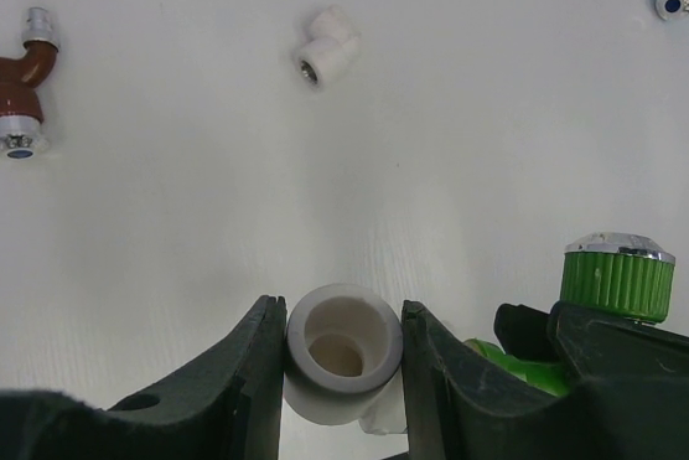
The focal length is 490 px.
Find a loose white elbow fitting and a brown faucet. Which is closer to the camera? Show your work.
Loose white elbow fitting: at (326, 48), depth ≈ 38.6 cm
Brown faucet: at (14, 98), depth ≈ 32.3 cm
Compare the depths: 32.3 < 38.6
Answer: brown faucet
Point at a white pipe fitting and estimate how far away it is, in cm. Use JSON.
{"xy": [342, 352], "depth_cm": 14.6}
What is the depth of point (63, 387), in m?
0.355
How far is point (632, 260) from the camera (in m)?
0.168
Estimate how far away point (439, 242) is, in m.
0.448
